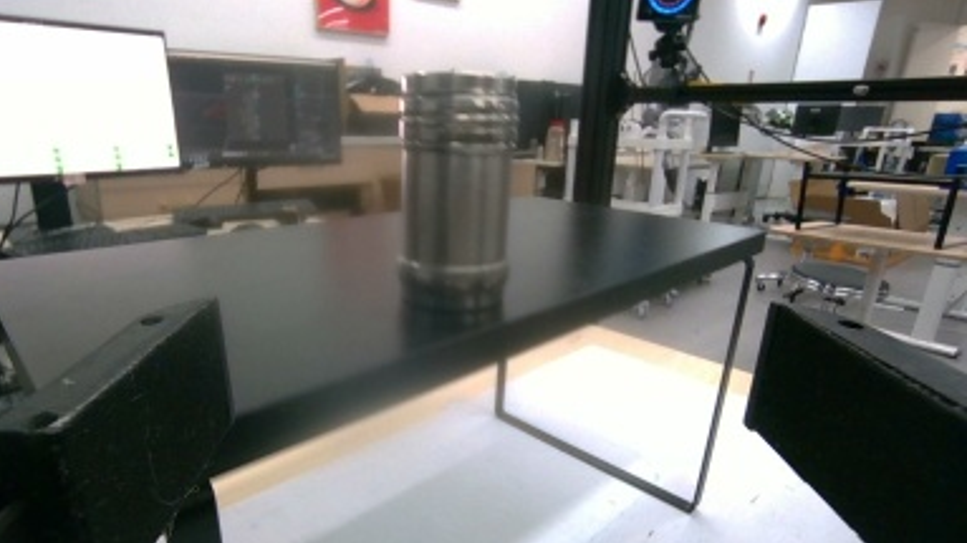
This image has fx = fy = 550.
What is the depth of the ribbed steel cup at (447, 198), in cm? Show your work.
True span ≈ 3.6 cm
Opposite edges: (406, 198), (509, 200)
Span in pixels = sqrt((509 - 406)^2 + (200 - 198)^2) = 103 px
Distance from the camera = focal length * true span / span in pixels = 550 * 3.6 / 103 = 19.2 cm
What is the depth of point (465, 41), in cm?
346.5
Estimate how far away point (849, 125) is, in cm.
513.4
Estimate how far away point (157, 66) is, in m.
1.415
